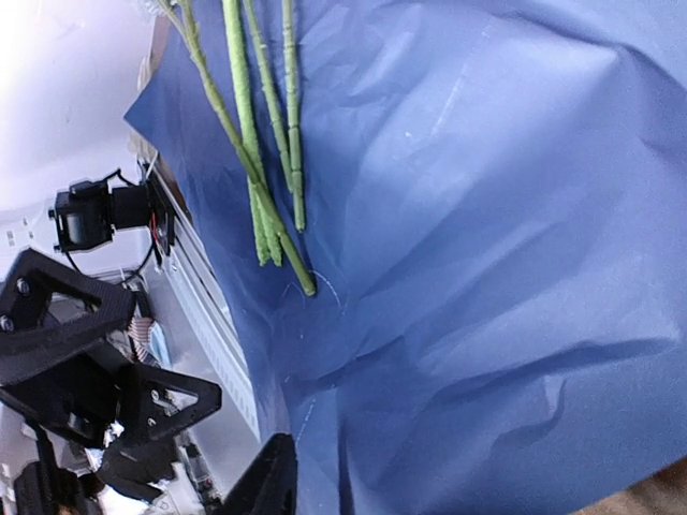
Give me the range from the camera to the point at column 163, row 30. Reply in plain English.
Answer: The distance between the lens and the point at column 163, row 30 is 38.7 centimeters.
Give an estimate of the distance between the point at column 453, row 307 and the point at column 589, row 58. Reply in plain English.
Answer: The Euclidean distance from the point at column 453, row 307 to the point at column 589, row 58 measures 8.6 centimeters.
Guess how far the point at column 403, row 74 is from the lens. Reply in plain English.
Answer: Measured from the camera, the point at column 403, row 74 is 11.8 centimeters away.
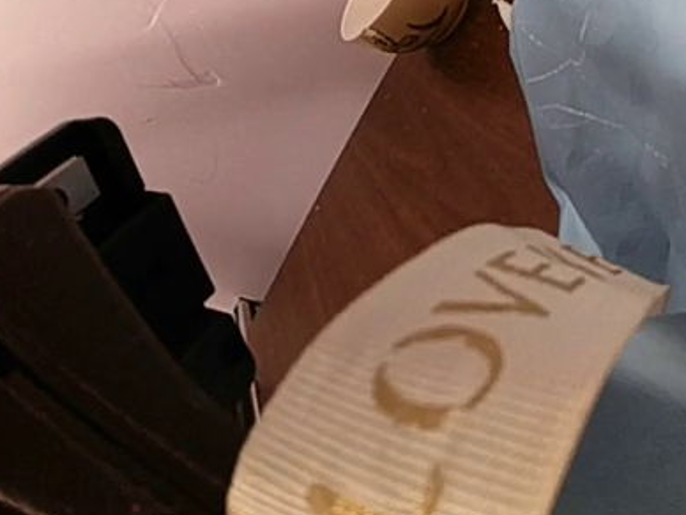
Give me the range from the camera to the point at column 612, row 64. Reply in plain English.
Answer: The distance between the lens and the point at column 612, row 64 is 13.3 centimeters.
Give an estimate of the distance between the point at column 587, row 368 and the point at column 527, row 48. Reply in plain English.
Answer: The Euclidean distance from the point at column 587, row 368 to the point at column 527, row 48 measures 16.2 centimeters.
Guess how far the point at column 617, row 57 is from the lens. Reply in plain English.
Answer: Measured from the camera, the point at column 617, row 57 is 12.8 centimeters away.
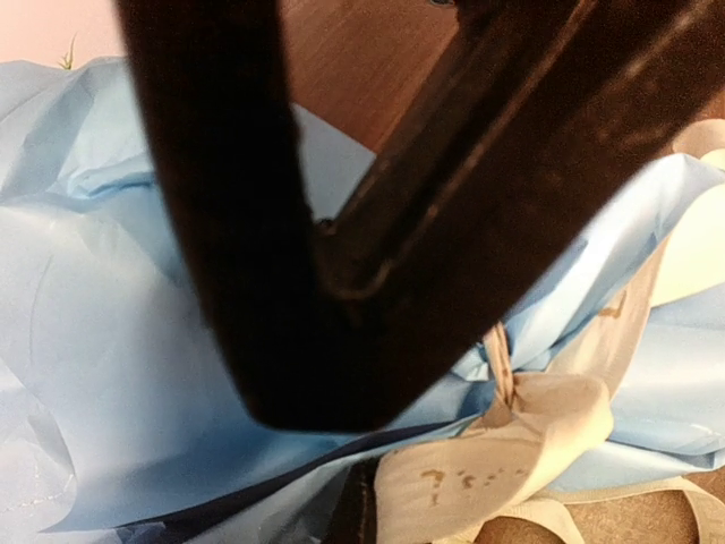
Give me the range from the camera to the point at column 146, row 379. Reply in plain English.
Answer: The distance between the lens and the point at column 146, row 379 is 8.2 centimeters.
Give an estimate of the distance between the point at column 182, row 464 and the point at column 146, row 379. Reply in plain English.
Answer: The Euclidean distance from the point at column 182, row 464 to the point at column 146, row 379 measures 3.2 centimeters.
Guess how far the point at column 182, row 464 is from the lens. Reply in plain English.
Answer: Measured from the camera, the point at column 182, row 464 is 9.5 centimeters away.
